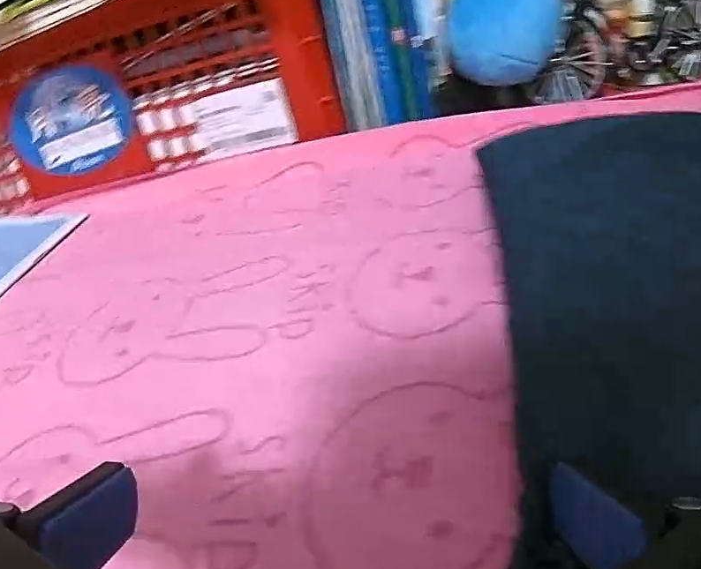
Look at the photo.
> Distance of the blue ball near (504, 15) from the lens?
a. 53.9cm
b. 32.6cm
b
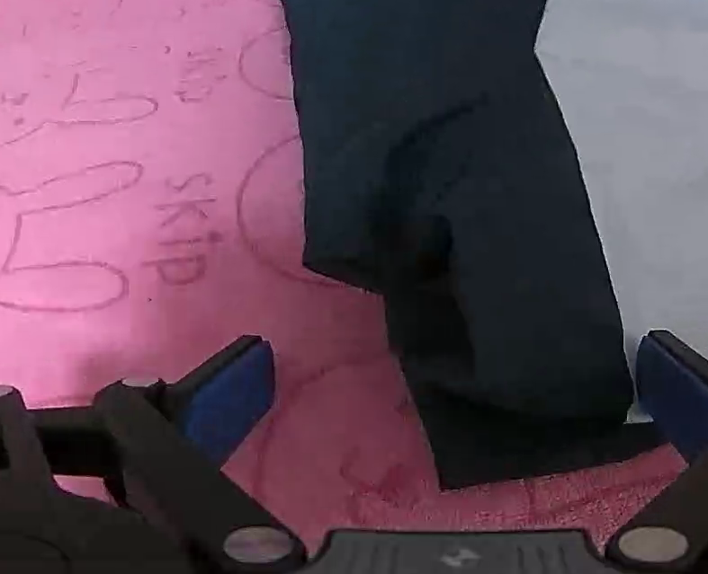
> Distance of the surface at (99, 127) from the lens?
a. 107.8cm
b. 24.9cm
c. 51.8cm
b
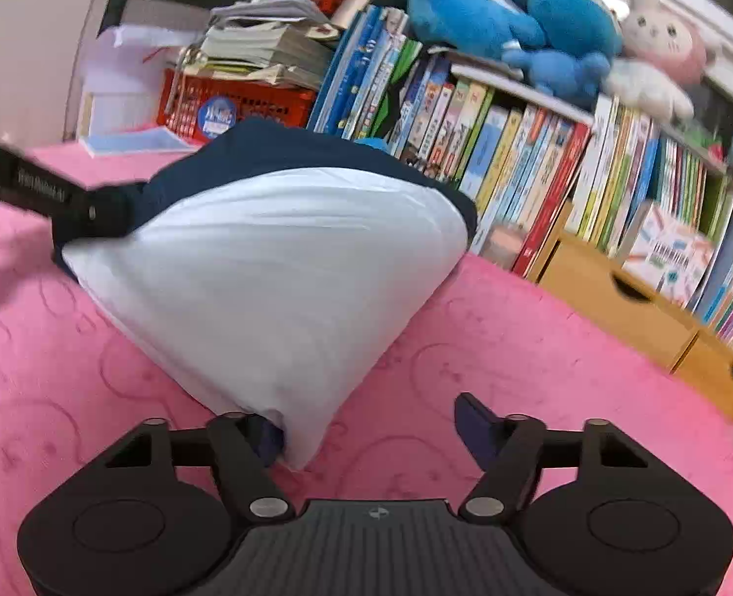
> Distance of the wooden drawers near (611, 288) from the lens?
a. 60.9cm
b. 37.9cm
b
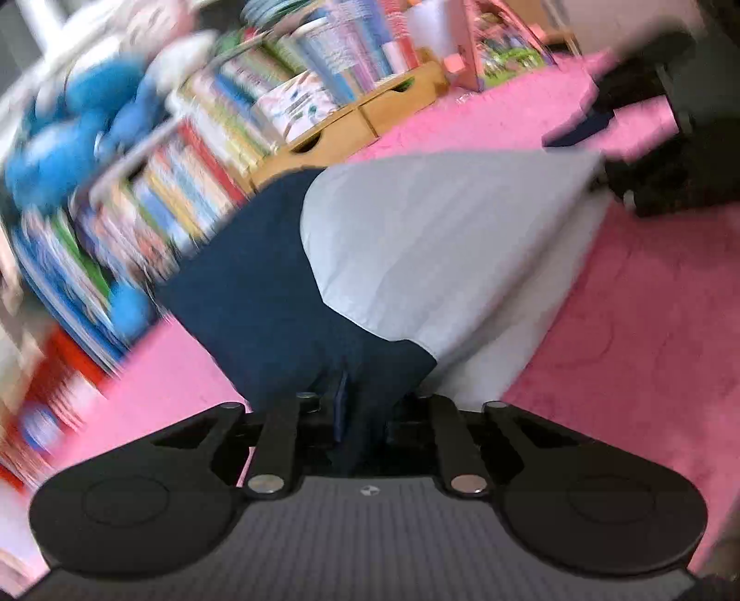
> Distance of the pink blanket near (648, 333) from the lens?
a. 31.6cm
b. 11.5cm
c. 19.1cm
b
